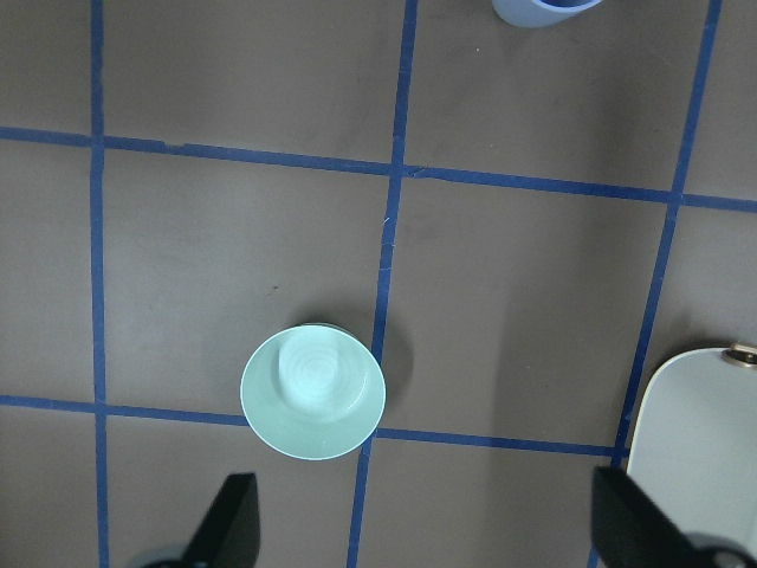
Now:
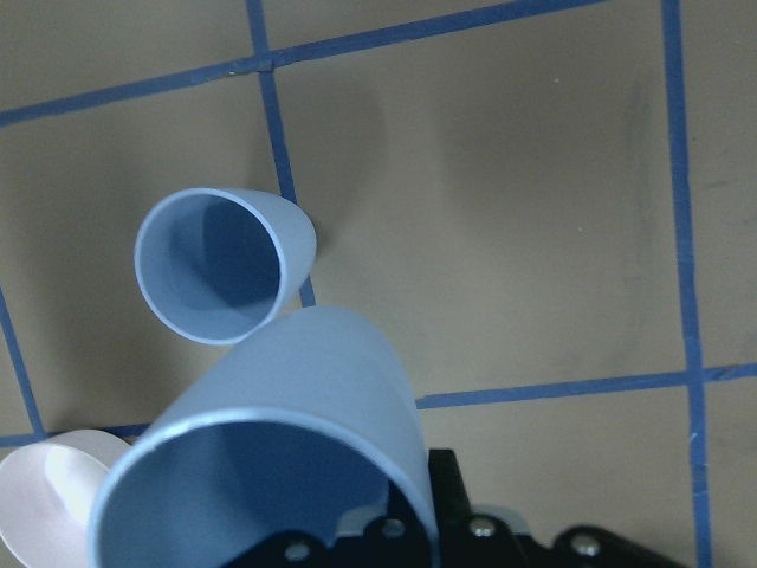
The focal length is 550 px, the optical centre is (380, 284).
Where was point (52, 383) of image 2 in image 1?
out of view
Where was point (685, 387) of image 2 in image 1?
[388, 177]
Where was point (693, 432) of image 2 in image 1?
[388, 216]
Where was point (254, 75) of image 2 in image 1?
out of view
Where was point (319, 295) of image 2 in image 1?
[109, 30]
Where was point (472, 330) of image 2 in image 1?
[233, 93]
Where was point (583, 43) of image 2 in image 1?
out of view
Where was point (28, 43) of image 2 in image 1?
out of view
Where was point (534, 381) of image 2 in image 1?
[275, 149]
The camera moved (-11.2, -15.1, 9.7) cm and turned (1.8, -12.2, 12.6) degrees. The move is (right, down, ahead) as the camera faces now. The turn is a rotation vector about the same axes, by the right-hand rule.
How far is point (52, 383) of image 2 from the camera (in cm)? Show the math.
Match in image 1: out of view, so can't triangulate
Depth ≈ 42.5 cm
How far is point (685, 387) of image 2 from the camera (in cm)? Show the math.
Match in image 1: (388, 177)
Lens distortion: small
With the camera's turn undone = (388, 177) rotated by (-1.8, 12.2, -12.6) degrees = (484, 180)
Parallax in y = 180 - 387 = -207 px
Pixels from centre = 180 - 284 = -104 px
Depth = (focal length × move down - pixels from centre × move ahead) / parallax = (550 × (-15.1) - (-104) × 9.7) / (-207) = (-8305 - (-1008.8)) / (-207) = -7296.2 / (-207) = 35.2 cm
